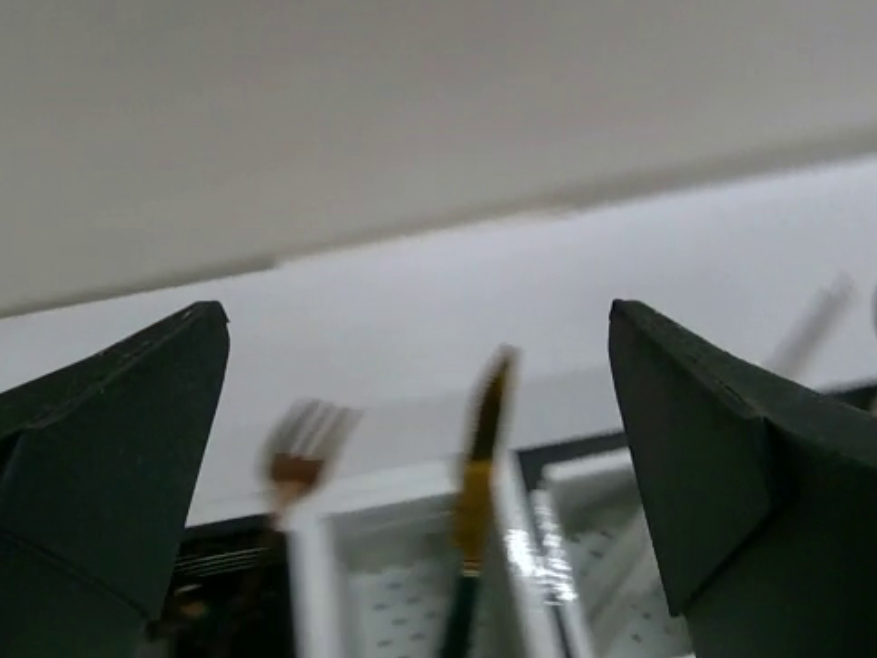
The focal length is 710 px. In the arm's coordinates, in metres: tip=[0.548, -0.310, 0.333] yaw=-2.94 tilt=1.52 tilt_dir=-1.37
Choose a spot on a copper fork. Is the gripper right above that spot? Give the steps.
Copper fork: pixel (301, 450)
Where the gripper would land: (419, 584)
Gap right in the picture ≈ -0.047 m
Gap up in the picture ≈ 0.025 m
Picture right, in the arm's axes = (cos(yaw), sin(yaw)) = (cos(-2.94), sin(-2.94)) = (-0.980, -0.200)
Picture up, in the arm's axes = (-sin(yaw), cos(yaw)) = (0.200, -0.980)
Move = gap right * picture right + gap up * picture up = -0.047 * (-0.980, -0.200) + 0.025 * (0.200, -0.980) = (0.051, -0.015) m
Goal = tip + move = (0.548, -0.310) + (0.051, -0.015) = (0.599, -0.325) m
Length of the move = sqrt(0.051^2 + (-0.015)^2) = 0.053 m
Lined up (within 0.02 m)? 0.053 >= 0.02, so no
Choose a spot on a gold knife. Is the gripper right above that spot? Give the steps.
Gold knife: pixel (481, 499)
Where the gripper would land: (419, 584)
Gap right in the picture ≈ 0.027 m
Gap up in the picture ≈ 0.015 m
Picture right, in the arm's axes = (cos(yaw), sin(yaw)) = (cos(-2.94), sin(-2.94)) = (-0.980, -0.200)
Picture up, in the arm's axes = (-sin(yaw), cos(yaw)) = (0.200, -0.980)
Move = gap right * picture right + gap up * picture up = 0.027 * (-0.980, -0.200) + 0.015 * (0.200, -0.980) = (-0.023, -0.020) m
Goal = tip + move = (0.548, -0.310) + (-0.023, -0.020) = (0.525, -0.330) m
Length of the move = sqrt((-0.023)^2 + (-0.020)^2) = 0.030 m
Lined up (within 0.02 m)? 0.030 >= 0.02, so no
